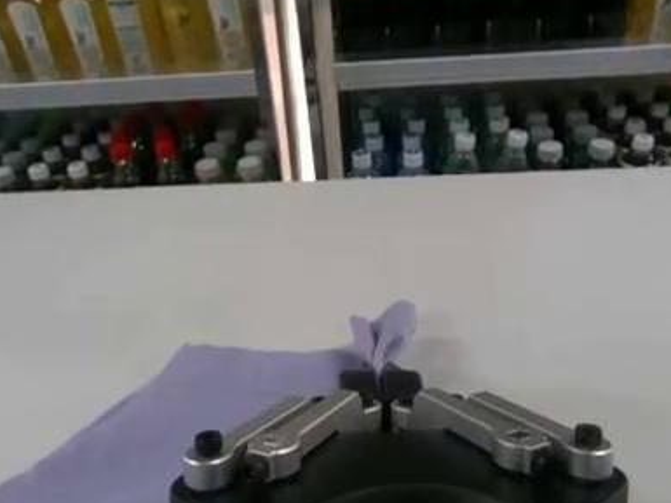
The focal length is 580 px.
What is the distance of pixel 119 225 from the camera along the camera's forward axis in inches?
13.60

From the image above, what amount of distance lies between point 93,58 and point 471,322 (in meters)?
0.825

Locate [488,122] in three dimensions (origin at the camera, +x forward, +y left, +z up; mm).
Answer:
(955, -257, 215)

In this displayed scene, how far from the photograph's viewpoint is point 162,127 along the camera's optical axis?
3.426ft

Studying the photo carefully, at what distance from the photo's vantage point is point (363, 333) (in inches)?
9.59

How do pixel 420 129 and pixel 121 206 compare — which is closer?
pixel 121 206

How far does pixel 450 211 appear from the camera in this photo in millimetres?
326

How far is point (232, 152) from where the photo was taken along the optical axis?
1.018m

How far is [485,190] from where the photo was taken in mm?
344

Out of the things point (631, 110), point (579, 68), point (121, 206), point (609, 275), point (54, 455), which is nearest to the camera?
point (54, 455)

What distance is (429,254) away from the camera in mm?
294

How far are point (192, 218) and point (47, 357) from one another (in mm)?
117

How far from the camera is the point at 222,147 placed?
39.75 inches

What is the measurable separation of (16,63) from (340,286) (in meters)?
0.845

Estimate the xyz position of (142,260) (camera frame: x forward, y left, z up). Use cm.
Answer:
(31.2, 10.2, -0.5)

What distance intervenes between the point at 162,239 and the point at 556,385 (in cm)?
22.1

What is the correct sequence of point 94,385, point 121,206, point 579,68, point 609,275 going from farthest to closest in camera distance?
point 579,68, point 121,206, point 609,275, point 94,385

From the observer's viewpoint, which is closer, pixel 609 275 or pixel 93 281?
pixel 609 275

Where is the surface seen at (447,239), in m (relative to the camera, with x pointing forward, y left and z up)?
(0.305, -0.060, 0.006)

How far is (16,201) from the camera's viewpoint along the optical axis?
1.258ft

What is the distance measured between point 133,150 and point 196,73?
0.196 meters

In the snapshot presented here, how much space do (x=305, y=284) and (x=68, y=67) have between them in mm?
788

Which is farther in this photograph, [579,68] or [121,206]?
[579,68]
